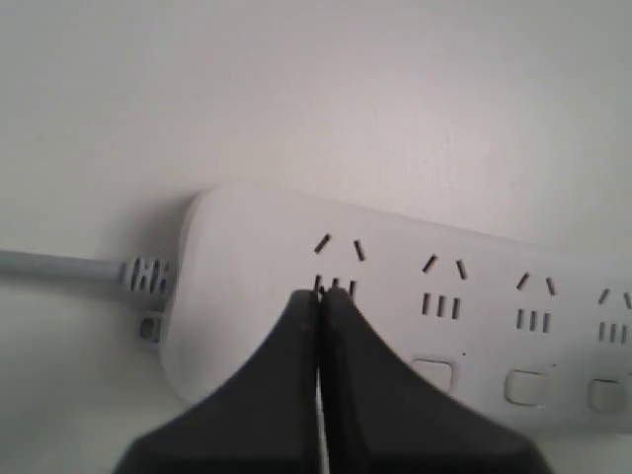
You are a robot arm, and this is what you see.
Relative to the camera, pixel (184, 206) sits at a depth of 17 centimeters.
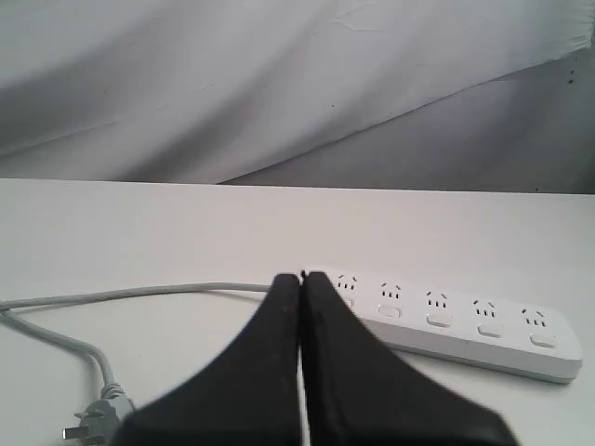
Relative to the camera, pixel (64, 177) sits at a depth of 77 centimeters.
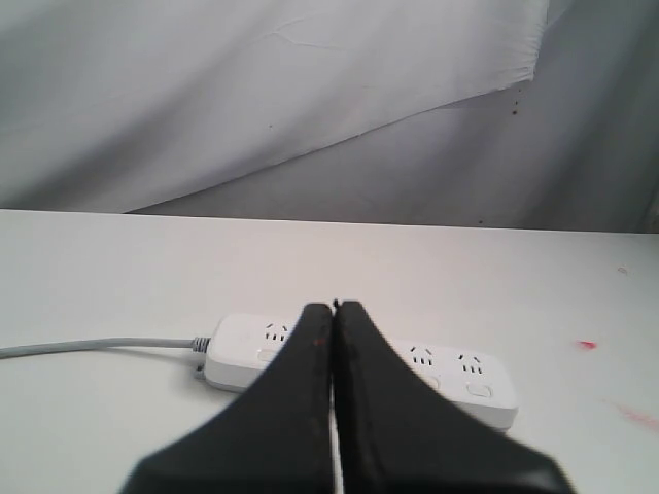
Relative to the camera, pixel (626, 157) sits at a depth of 87 centimeters.
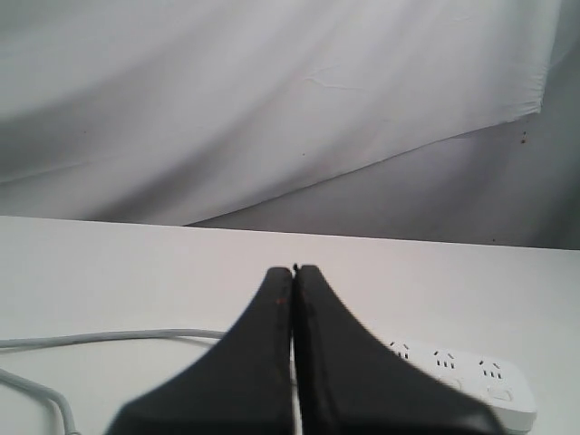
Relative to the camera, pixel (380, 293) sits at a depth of 57 centimeters.
